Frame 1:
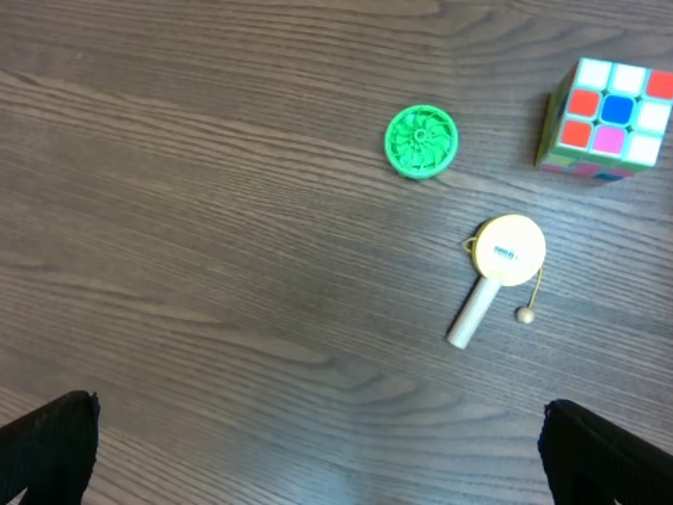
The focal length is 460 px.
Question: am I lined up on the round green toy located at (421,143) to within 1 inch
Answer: No

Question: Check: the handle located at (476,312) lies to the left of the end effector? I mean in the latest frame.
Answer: No

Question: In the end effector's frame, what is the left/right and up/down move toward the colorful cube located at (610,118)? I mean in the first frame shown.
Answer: Move the gripper 6.7 inches right and 1.0 inches up.

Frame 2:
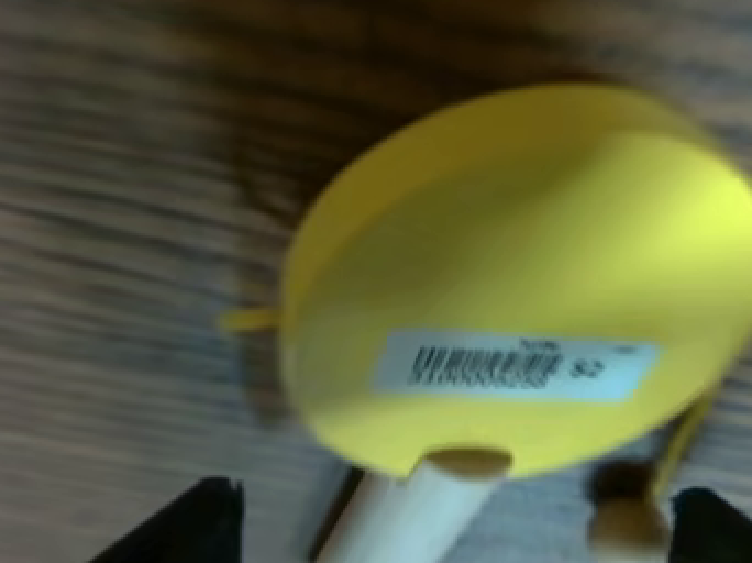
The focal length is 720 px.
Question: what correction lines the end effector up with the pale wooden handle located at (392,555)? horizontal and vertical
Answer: Slide 0.3 inches left and 0.1 inches down.

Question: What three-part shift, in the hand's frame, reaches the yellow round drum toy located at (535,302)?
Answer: 0.3 inches right, 1.6 inches up and 0.5 inches back, relative to the hand.

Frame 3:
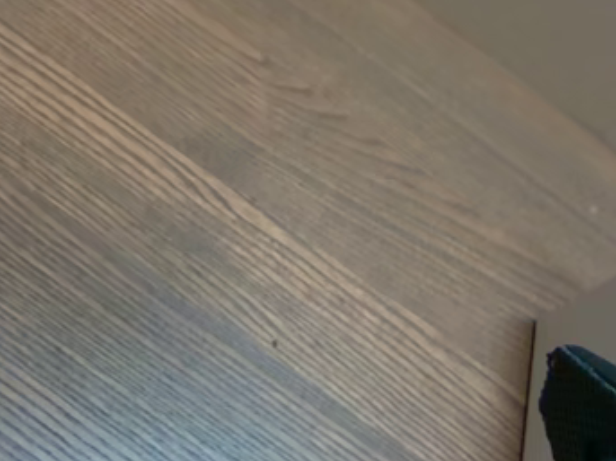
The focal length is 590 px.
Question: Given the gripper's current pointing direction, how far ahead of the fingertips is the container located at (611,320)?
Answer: I'd say 6.5 inches.

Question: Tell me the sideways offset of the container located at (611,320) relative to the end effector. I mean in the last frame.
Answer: About 7.2 inches right.

